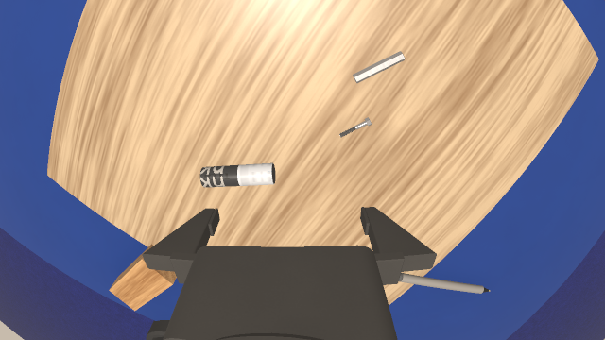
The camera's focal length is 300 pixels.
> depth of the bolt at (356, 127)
18 centimeters
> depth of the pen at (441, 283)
24 centimeters
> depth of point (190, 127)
19 centimeters
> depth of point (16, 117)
19 centimeters
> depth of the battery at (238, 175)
19 centimeters
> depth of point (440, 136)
19 centimeters
